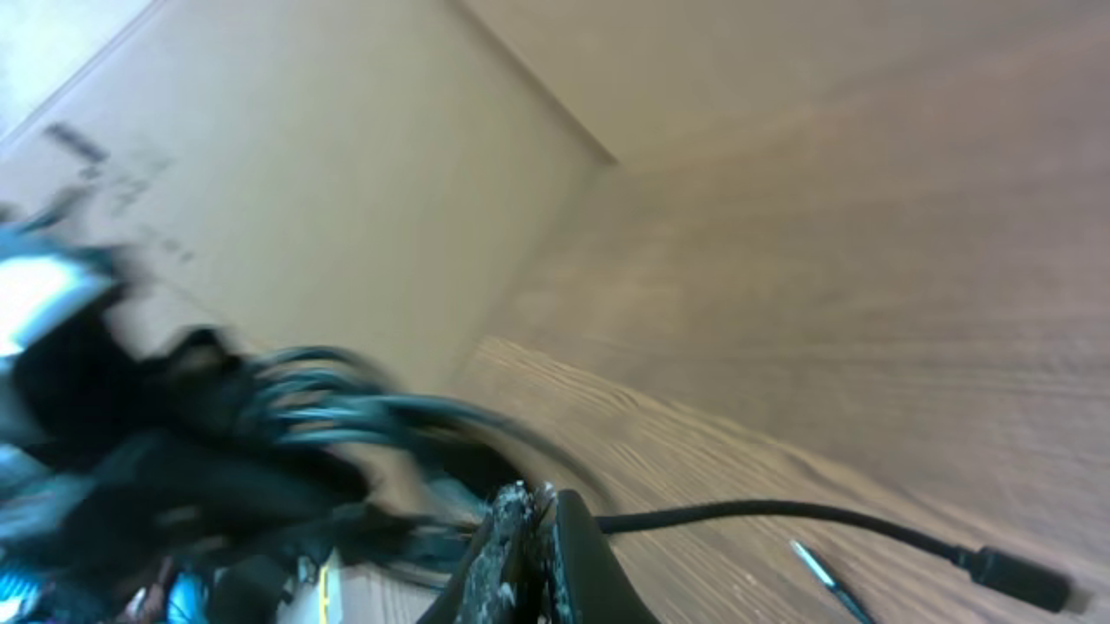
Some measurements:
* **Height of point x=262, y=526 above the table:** 0.254 m
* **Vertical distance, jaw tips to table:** 0.243 m
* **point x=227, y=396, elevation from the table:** 0.290 m
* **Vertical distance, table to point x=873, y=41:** 0.049 m
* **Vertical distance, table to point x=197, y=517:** 0.273 m
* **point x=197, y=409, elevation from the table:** 0.296 m
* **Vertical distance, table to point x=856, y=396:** 0.000 m
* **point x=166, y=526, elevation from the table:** 0.279 m
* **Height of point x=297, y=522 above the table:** 0.246 m
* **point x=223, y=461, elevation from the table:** 0.278 m
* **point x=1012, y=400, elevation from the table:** 0.000 m
